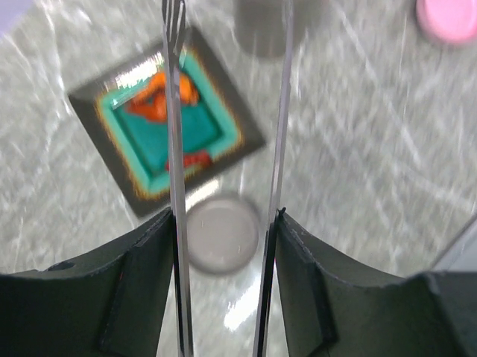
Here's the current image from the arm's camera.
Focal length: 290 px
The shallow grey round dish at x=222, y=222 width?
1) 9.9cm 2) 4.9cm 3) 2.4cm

1)

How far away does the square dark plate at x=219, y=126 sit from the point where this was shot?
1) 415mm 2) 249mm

1)

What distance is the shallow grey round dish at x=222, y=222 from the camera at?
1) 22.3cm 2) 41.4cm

2)

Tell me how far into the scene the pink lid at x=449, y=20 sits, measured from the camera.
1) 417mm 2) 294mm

1)

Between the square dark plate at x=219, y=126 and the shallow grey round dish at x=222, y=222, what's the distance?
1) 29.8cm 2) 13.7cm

2)

